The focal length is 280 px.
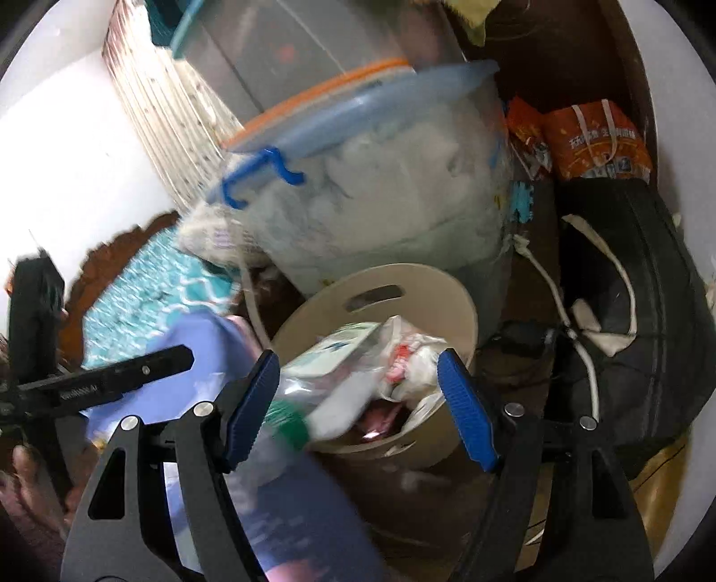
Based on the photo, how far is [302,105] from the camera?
0.748ft

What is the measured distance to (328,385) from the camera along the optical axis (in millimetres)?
191

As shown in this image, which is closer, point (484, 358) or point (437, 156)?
point (437, 156)

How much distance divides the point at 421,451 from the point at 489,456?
184mm

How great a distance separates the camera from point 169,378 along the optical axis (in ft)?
1.19

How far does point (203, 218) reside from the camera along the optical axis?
550mm

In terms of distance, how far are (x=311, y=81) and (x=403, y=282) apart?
0.907 ft

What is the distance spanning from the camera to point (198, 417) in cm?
6.7

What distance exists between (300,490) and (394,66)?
39.3 cm

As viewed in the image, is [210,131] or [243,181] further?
[210,131]

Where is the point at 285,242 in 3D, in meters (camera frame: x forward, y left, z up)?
(0.426, 0.115, 0.072)

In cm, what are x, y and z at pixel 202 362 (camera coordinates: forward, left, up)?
(34.7, 22.7, -10.8)

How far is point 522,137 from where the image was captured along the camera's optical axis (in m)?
0.64

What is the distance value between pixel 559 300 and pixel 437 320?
0.864 ft

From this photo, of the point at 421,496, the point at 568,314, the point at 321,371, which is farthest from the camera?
the point at 568,314

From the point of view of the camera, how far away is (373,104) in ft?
0.60

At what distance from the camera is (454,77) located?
0.17m
